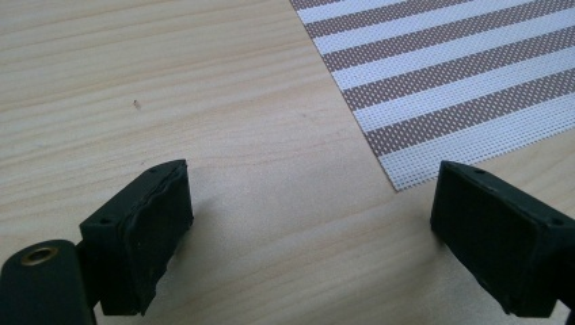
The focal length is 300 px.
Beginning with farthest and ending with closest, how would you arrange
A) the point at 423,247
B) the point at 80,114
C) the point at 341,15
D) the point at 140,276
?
the point at 341,15
the point at 80,114
the point at 423,247
the point at 140,276

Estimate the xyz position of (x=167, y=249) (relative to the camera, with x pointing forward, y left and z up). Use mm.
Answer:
(73, 30, -22)

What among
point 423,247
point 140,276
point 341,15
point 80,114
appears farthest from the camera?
point 341,15

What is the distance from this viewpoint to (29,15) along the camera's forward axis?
5.92 inches

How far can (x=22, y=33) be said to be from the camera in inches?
5.68

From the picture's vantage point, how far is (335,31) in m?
0.145

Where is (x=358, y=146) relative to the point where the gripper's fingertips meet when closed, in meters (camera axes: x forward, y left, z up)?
(0.000, -0.018, 0.014)

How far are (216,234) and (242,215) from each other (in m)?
0.010

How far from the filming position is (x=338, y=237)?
0.098 meters

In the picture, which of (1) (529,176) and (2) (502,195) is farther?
(1) (529,176)

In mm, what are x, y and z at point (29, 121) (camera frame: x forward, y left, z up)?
(120, 106, 17)

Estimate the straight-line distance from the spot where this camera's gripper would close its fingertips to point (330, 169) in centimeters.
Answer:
0.9

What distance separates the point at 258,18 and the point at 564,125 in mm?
144

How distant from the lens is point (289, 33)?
0.145m

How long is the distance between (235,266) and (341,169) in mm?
50

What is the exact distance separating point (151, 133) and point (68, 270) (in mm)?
75

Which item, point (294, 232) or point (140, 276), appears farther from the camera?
point (294, 232)

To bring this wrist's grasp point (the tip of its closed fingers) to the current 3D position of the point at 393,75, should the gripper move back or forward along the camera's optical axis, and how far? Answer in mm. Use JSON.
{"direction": "forward", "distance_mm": 18}

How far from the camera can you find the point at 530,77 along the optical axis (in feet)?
0.430

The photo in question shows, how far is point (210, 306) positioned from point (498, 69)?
0.154 m

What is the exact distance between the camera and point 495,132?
0.385 feet

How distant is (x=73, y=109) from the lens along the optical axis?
12.3 centimetres

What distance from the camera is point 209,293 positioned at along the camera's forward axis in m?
0.090

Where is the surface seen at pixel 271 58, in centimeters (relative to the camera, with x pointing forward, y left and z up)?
(13.6, 0.7, 4.8)

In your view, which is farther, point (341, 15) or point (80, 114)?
point (341, 15)

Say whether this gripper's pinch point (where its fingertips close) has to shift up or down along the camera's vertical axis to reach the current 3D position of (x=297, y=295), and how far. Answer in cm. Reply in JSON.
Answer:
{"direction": "down", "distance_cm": 3.3}

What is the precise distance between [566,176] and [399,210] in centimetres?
6.5
